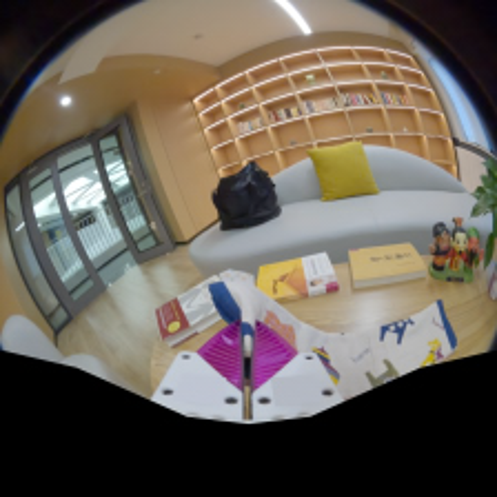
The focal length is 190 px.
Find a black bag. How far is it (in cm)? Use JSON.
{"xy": [245, 198], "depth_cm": 103.4}
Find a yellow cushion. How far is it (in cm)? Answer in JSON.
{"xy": [342, 171], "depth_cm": 106.3}
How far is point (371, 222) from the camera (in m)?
0.74
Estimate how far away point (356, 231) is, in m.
0.75
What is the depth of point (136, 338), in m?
1.12
